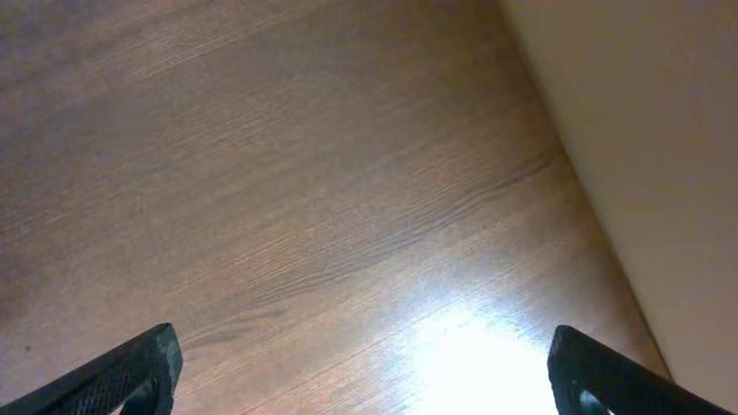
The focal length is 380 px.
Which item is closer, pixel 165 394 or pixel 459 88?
pixel 165 394

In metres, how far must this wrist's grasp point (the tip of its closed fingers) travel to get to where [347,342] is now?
0.320

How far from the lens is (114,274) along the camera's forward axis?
0.360m

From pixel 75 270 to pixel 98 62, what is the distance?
0.204m

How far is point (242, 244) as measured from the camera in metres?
0.381

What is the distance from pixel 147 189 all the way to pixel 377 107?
25.0 cm

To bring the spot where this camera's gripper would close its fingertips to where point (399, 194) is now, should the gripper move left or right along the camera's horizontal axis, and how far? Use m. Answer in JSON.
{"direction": "right", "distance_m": 0.037}

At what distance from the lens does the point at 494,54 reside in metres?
0.434

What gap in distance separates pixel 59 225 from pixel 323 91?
0.948 ft

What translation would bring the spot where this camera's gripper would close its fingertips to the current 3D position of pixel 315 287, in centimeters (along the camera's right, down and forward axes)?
(-5.2, 5.0, 29.6)

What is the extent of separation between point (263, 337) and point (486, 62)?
0.390 meters

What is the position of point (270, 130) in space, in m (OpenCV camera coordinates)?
(-0.099, -0.079, 0.390)

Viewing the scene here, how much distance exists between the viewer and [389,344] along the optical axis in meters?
0.402

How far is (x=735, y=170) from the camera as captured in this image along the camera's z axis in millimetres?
294

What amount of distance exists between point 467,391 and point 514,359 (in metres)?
0.066

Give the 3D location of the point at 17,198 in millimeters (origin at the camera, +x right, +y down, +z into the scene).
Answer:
(-328, -7, 350)

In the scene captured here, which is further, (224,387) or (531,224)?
(531,224)

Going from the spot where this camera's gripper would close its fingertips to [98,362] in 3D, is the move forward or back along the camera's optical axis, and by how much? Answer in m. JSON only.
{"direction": "back", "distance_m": 0.024}

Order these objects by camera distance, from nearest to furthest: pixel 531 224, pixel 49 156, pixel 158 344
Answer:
1. pixel 158 344
2. pixel 49 156
3. pixel 531 224

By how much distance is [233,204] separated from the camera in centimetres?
38.1

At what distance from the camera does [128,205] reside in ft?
1.198

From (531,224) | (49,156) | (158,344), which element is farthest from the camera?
(531,224)

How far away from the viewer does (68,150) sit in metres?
0.359

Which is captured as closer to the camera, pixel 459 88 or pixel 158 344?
pixel 158 344

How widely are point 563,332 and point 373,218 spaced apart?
317 millimetres

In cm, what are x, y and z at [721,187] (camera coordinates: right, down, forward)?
(29.5, -1.6, 30.8)

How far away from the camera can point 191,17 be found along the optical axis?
382 millimetres
